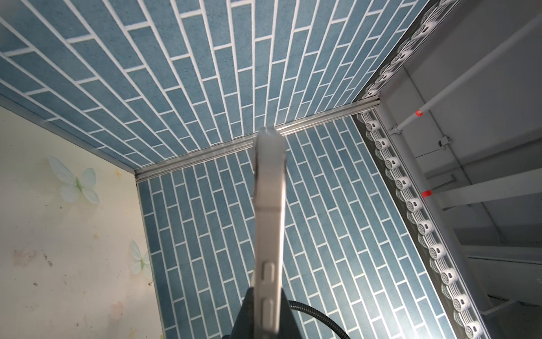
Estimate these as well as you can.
Which object has the greater depth, point (200, 326) or point (94, 264)? Reply in plain English. I think point (200, 326).
How far away does point (352, 133) sit from the point where this was shot? Reply in plain English. I'd say 29.2in.
So how far away from us is point (445, 252) in this picture? Reply in plain English. Approximately 25.6in.
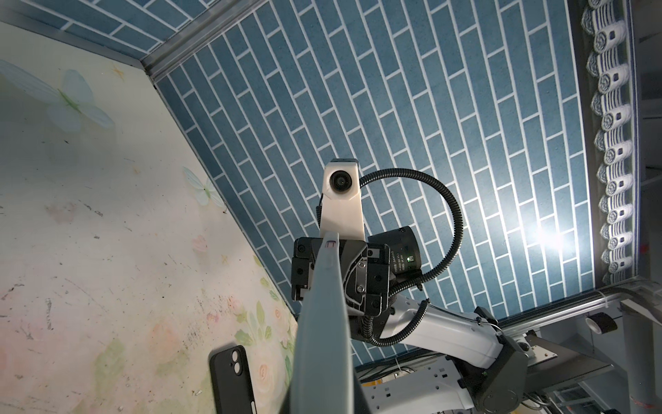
Which object has the greater depth, point (412, 313) or point (365, 350)? Reply in plain English. I think point (365, 350).
How far away does point (181, 140) sit from the point where this was shot? Reply in plain English. I'd say 19.9in.
So how far away from us is point (145, 368) in this picture? Reply in plain English. Approximately 10.8in.
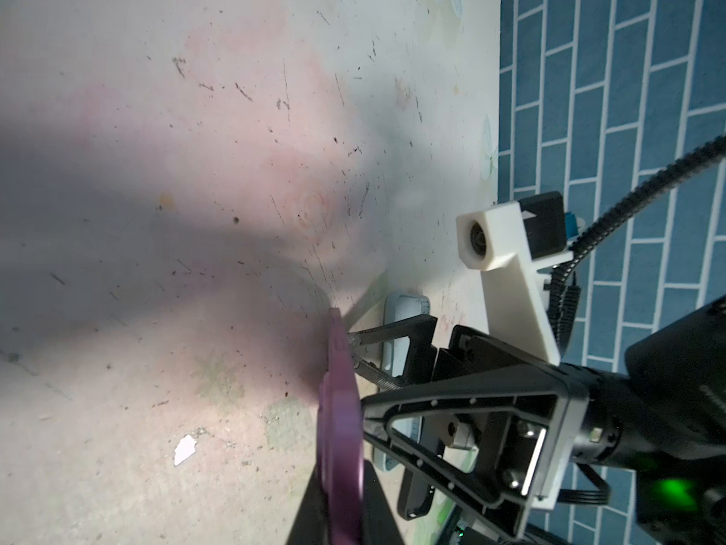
Which object has the greater depth, point (530, 234) or point (618, 127)? Reply in plain English. I think point (618, 127).
How far away does point (174, 105) sit from the point where this was shot? Reply in plain English. I'd say 5.2in.
So how far away from us is point (393, 317) in this picture? Reply in plain English. Approximately 10.6in.
